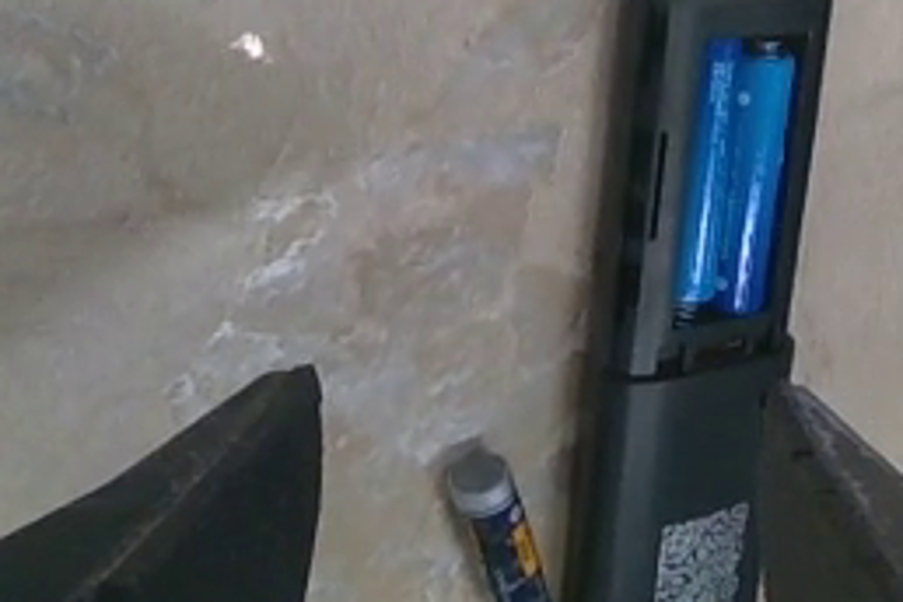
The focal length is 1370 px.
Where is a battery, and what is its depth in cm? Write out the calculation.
Position in the image: (771, 68)
Endpoints: (739, 314), (770, 43)
Size in the image = sqrt((770 - 739)^2 + (314 - 43)^2) = 273 px
Actual size: about 4.4 cm
Distance from the camera = focal length * actual size / size in the image = 1370 * 4.4 / 273 = 22.1 cm
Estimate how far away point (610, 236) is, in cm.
21.6
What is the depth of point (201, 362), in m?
0.181
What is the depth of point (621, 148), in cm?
21.2
